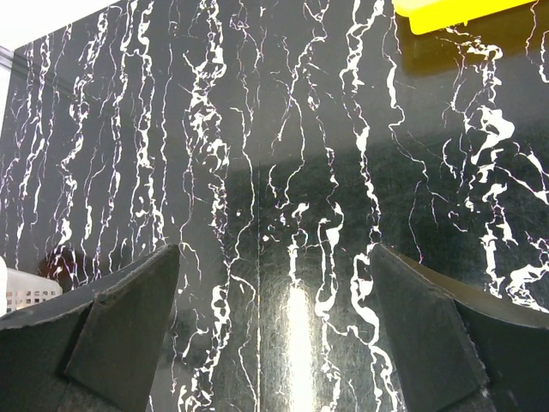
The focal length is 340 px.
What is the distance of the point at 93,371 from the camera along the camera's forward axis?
0.081m

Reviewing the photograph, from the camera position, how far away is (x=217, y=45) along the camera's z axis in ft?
1.571

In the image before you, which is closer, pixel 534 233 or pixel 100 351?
pixel 100 351

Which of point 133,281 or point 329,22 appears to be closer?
point 133,281

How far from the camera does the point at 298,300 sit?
36.4 centimetres

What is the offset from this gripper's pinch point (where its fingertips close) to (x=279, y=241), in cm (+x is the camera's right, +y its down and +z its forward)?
(0.3, 1.7, 23.6)

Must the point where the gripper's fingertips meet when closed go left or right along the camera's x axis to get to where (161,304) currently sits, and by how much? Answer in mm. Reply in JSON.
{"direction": "left", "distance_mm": 43}

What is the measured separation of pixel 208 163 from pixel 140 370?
359 mm

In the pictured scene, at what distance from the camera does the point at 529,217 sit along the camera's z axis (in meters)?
0.293

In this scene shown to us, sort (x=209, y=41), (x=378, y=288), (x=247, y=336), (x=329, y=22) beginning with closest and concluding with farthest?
(x=378, y=288)
(x=247, y=336)
(x=329, y=22)
(x=209, y=41)

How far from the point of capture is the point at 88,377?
7.9cm

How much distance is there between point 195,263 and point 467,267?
30.5cm

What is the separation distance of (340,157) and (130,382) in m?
0.315

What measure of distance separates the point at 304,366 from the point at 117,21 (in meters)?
0.629

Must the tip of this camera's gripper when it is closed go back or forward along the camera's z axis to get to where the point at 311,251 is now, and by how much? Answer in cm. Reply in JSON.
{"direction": "forward", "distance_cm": 21.8}

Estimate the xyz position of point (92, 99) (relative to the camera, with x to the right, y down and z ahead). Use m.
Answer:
(-0.321, -0.191, 0.575)

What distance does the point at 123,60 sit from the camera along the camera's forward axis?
22.03 inches

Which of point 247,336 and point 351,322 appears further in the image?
point 247,336

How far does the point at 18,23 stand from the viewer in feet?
2.143

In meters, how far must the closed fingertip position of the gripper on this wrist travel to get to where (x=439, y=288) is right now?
0.073

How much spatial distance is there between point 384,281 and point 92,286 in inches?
4.07

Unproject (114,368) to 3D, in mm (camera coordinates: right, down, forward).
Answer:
(-45, 44, 91)

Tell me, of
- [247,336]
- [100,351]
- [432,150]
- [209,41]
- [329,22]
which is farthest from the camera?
[209,41]

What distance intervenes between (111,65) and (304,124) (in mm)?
389

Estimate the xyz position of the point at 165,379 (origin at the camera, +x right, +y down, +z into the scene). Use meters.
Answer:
(-0.140, 0.212, 0.415)

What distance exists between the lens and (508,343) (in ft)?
0.204

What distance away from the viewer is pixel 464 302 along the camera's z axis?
0.272 ft
